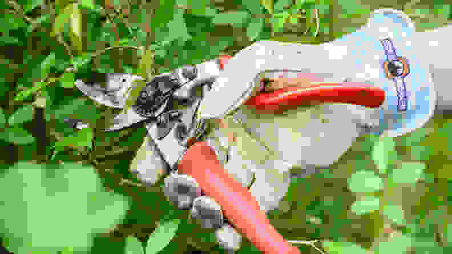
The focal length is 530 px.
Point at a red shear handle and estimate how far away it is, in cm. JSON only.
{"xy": [320, 95], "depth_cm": 38.6}
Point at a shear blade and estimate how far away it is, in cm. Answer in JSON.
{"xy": [109, 88], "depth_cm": 42.3}
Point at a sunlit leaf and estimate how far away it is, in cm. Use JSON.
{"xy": [76, 28], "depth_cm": 44.6}
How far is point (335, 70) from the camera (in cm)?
40.9
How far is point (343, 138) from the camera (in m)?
0.433
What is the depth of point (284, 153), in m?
0.424
